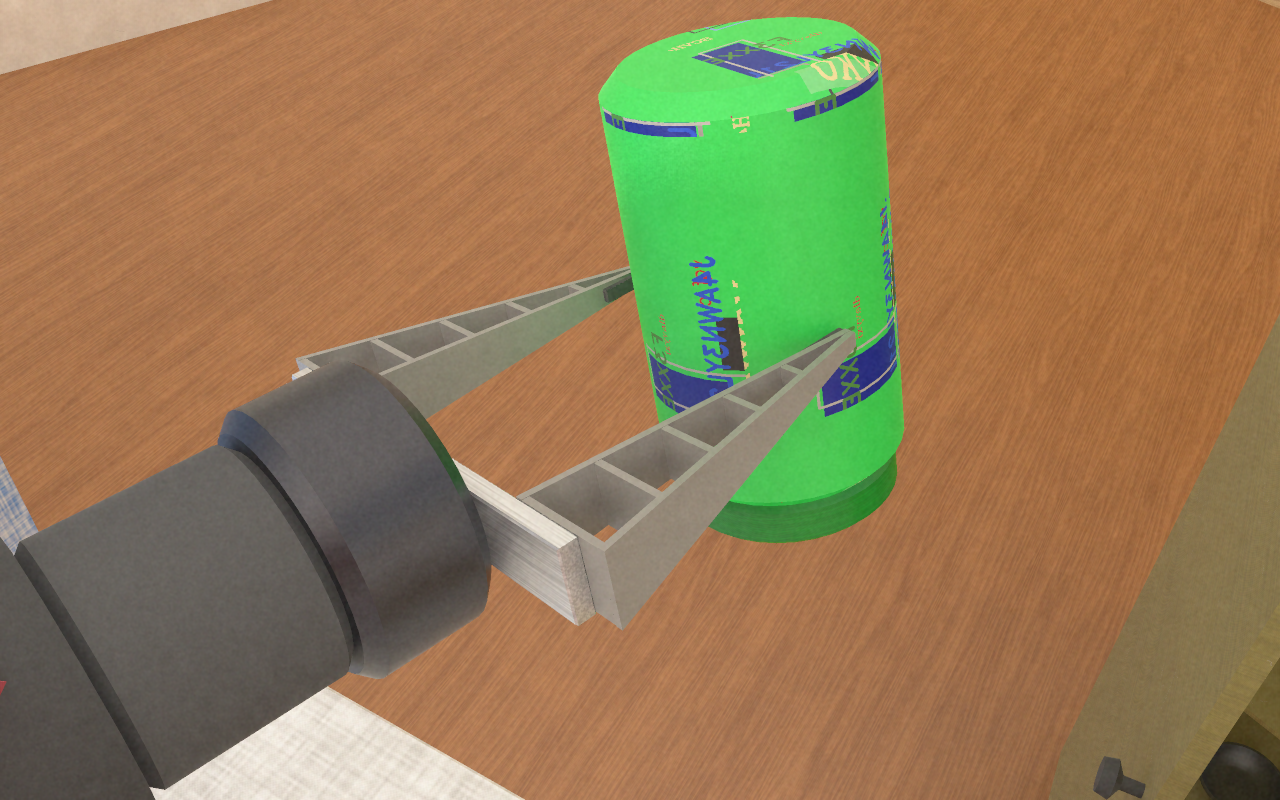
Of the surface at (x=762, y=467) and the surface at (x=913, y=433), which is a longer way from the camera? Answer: the surface at (x=913, y=433)
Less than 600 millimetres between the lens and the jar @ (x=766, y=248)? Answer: yep
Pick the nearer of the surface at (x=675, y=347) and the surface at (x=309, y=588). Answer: the surface at (x=309, y=588)
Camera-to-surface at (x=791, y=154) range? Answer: 309 millimetres
